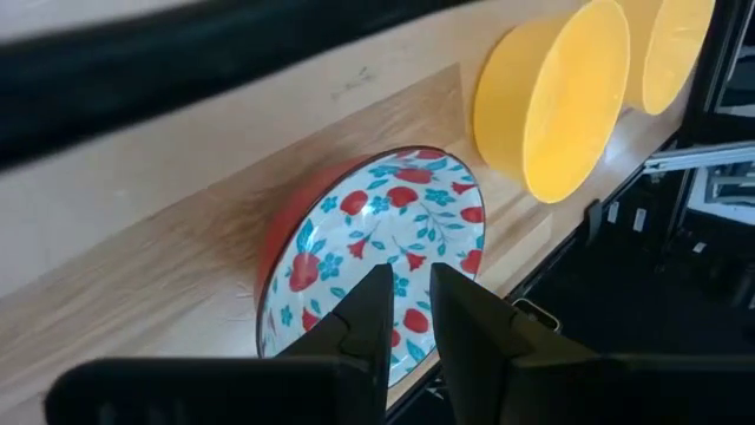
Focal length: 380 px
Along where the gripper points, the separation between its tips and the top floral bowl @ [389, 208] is 9 cm.
